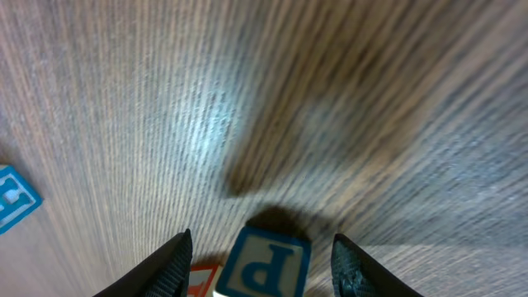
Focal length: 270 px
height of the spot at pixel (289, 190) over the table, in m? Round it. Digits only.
0.00
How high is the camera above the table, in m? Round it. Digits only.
0.07
